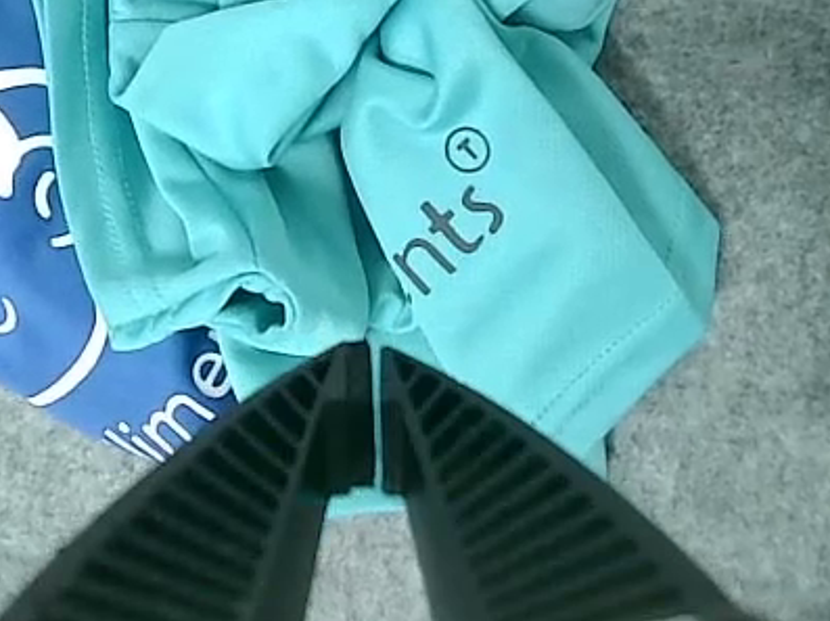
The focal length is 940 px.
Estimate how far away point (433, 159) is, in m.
0.23
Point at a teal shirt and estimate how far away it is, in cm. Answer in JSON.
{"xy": [339, 126], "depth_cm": 23.9}
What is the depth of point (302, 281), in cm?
22.0
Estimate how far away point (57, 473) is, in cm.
29.1
